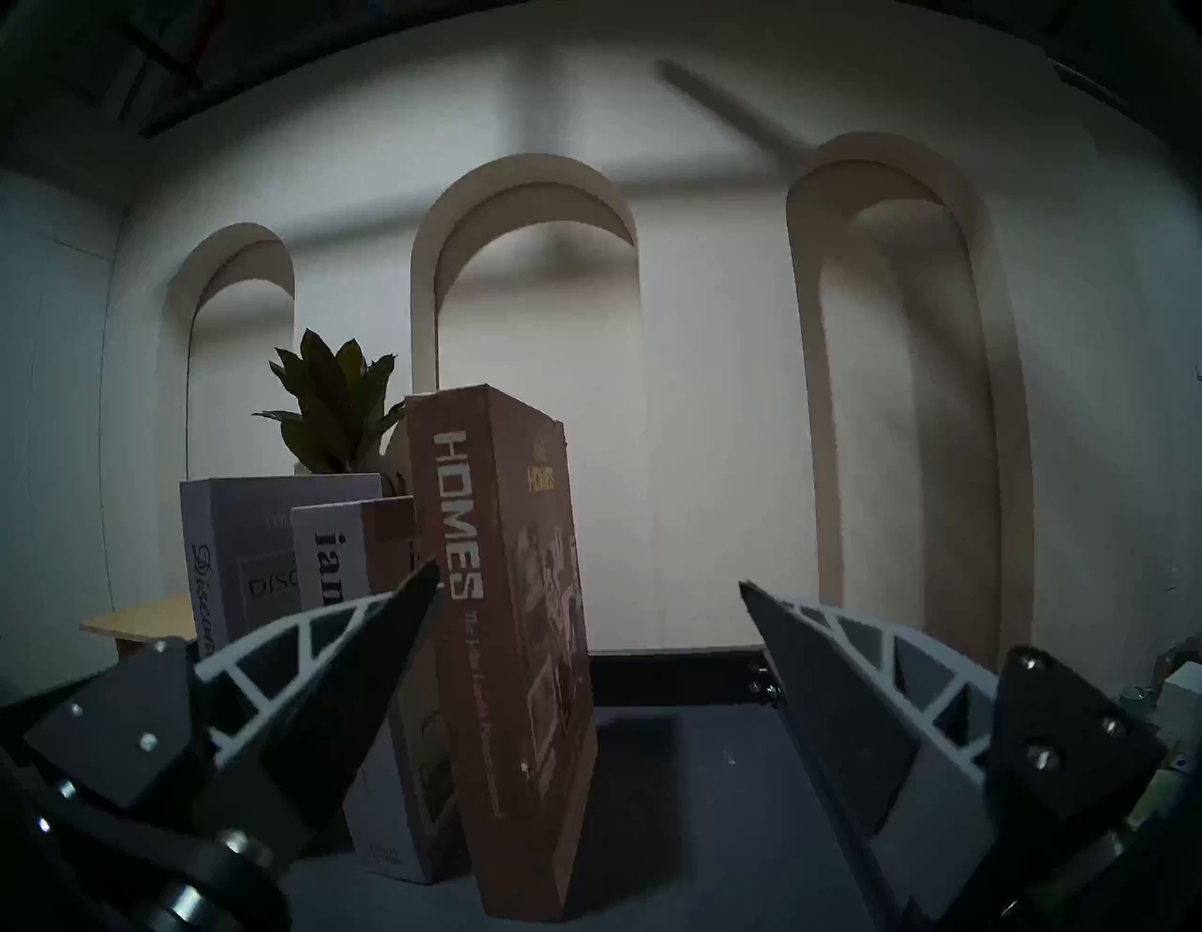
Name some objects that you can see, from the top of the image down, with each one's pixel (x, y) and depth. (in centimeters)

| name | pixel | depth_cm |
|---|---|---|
| green potted plant | [340, 424] | 134.5 |
| brown book | [491, 491] | 19.5 |
| gray book | [240, 556] | 23.4 |
| gray book | [399, 807] | 21.8 |

